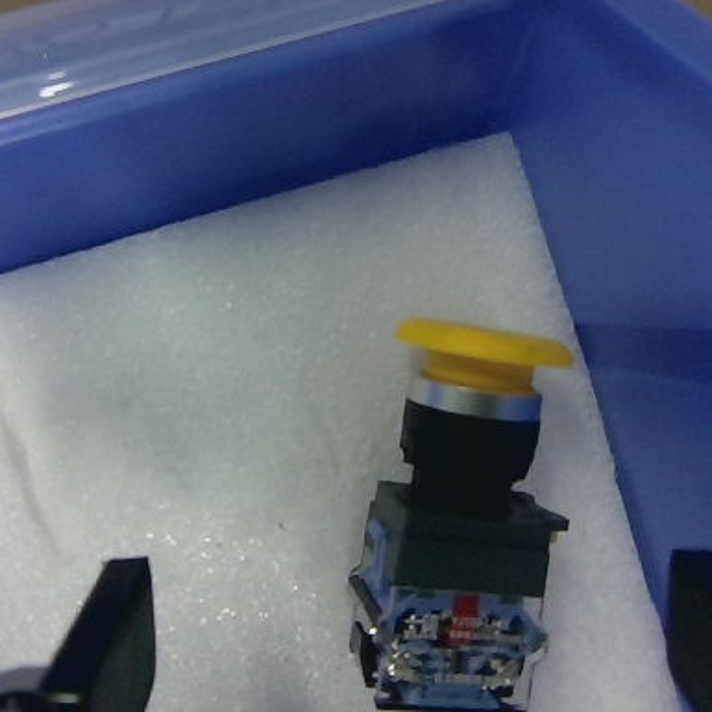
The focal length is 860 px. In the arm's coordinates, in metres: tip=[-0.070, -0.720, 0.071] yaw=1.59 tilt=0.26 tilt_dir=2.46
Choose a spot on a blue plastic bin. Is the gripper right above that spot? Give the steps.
Blue plastic bin: at (666, 102)
Going straight down, the gripper lands at: (392, 565)
Error right in the image ≈ 0.043 m
Error up in the image ≈ 0.084 m
Image right, in the arm's axes = (cos(yaw), sin(yaw)) = (cos(1.59), sin(1.59)) = (-0.019, 1.000)
Image up, in the arm's axes = (-sin(yaw), cos(yaw)) = (-1.000, -0.019)
Move = error right * image right + error up * image up = 0.043 * (-0.019, 1.000) + 0.084 * (-1.000, -0.019) = (-0.085, 0.041) m
Target = tip + move = (-0.070, -0.720) + (-0.085, 0.041) = (-0.155, -0.679) m
Distance to move = sqrt((-0.085)^2 + 0.041^2) = 0.094 m
Lined up (within 0.02 m)? 0.094 >= 0.02, so no
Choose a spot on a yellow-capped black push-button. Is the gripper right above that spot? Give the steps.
Yellow-capped black push-button: at (466, 535)
Going straight down, the gripper lands at: (392, 565)
Error right in the image ≈ 0.015 m
Error up in the image ≈ 0.006 m
Image right, in the arm's axes = (cos(yaw), sin(yaw)) = (cos(1.59), sin(1.59)) = (-0.019, 1.000)
Image up, in the arm's axes = (-sin(yaw), cos(yaw)) = (-1.000, -0.019)
Move = error right * image right + error up * image up = 0.015 * (-0.019, 1.000) + 0.006 * (-1.000, -0.019) = (-0.006, 0.015) m
Target = tip + move = (-0.070, -0.720) + (-0.006, 0.015) = (-0.076, -0.705) m
Distance to move = sqrt((-0.006)^2 + 0.015^2) = 0.016 m
Lined up (within 0.02 m)? 0.016 < 0.02, so yes
